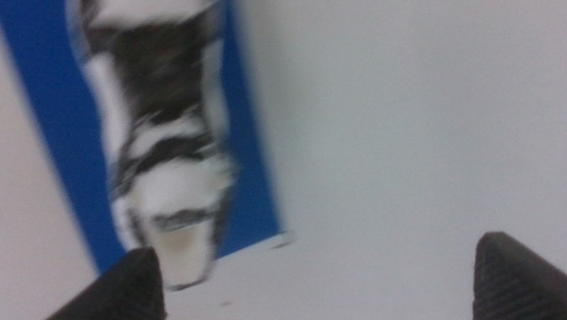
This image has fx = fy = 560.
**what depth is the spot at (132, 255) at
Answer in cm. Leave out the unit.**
11.6

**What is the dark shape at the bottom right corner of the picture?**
Part of the gripper

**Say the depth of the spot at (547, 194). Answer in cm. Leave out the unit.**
38.4

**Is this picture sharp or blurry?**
Blurry

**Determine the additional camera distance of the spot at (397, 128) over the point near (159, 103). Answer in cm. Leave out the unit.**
9.1

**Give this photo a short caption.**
Black-and-white object over a blue rectangle

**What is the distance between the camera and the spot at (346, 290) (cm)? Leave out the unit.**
35.6

